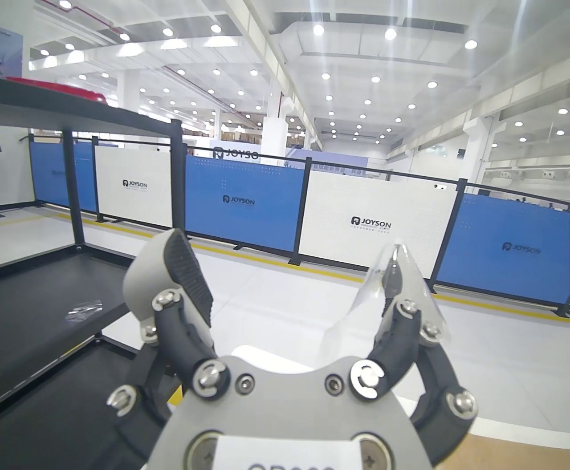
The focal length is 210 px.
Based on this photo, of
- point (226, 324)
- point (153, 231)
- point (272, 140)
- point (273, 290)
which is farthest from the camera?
point (272, 140)

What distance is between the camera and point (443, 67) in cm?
469.1

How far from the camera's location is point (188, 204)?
2.547m

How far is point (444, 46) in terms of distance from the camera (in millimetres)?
4104

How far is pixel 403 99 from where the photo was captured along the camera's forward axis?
6.101 metres

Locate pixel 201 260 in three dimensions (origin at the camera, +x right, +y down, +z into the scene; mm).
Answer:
(-967, 281, 2292)

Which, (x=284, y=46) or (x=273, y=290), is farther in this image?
(x=284, y=46)

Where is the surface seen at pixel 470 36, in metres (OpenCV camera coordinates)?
(3.577, -3.965, 3.687)

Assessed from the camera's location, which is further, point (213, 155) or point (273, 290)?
point (213, 155)

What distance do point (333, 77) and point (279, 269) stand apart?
5806 mm

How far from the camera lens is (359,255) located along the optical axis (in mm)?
2352

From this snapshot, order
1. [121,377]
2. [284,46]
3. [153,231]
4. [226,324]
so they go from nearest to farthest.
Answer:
1. [121,377]
2. [226,324]
3. [153,231]
4. [284,46]

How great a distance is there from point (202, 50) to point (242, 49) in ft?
2.896

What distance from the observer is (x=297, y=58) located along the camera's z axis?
16.777ft

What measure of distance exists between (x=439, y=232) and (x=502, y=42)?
196.99 inches

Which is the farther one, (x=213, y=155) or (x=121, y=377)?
(x=213, y=155)

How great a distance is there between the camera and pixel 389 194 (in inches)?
83.07

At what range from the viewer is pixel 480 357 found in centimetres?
135.1

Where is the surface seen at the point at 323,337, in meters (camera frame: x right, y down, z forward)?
(0.218, 0.699, 1.431)

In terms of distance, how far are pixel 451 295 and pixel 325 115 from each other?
6.875 m

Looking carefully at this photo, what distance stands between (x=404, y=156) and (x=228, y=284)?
7.343 meters

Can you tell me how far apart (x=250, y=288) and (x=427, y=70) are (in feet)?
21.455

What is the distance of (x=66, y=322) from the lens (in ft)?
1.080
